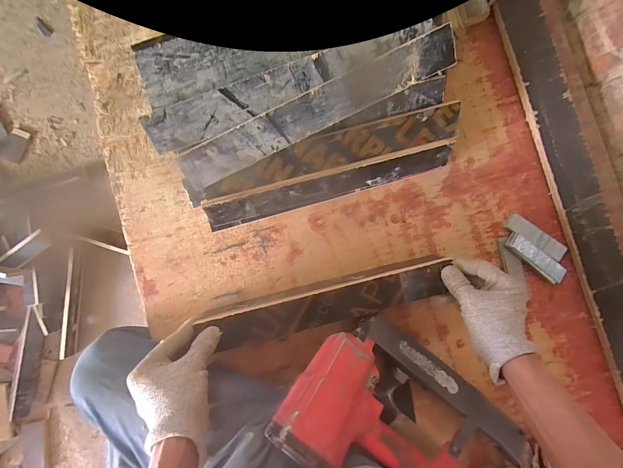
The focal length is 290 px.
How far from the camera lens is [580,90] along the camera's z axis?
18.85 inches

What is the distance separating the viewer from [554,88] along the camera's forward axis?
18.22 inches

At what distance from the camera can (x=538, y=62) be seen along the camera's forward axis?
467 millimetres

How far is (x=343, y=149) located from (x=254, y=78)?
0.140 m

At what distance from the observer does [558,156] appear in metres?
0.467

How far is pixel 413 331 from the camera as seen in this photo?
18.42 inches

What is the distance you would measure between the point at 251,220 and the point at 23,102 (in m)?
1.242

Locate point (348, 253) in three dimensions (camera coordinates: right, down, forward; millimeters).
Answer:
(59, 30, 471)

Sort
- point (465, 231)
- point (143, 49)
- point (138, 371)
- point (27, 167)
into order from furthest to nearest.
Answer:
1. point (27, 167)
2. point (465, 231)
3. point (143, 49)
4. point (138, 371)

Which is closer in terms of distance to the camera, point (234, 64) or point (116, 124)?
point (234, 64)

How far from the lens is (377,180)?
1.447ft

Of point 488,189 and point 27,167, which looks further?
point 27,167

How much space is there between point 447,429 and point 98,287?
1.241 m

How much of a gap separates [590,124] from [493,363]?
17.06 inches

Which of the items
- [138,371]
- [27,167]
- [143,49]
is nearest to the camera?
[138,371]

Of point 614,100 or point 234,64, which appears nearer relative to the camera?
point 234,64

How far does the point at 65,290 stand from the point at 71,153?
0.503 meters

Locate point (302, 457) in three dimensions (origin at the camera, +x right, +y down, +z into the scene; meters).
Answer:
(-0.010, 0.245, 0.322)

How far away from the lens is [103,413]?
391 millimetres

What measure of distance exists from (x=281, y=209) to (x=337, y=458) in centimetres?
32.5

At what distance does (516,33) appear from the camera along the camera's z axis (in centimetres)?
47.3

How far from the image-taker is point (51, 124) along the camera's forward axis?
3.538ft

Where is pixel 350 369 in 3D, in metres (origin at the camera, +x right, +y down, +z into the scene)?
(0.049, 0.171, 0.373)
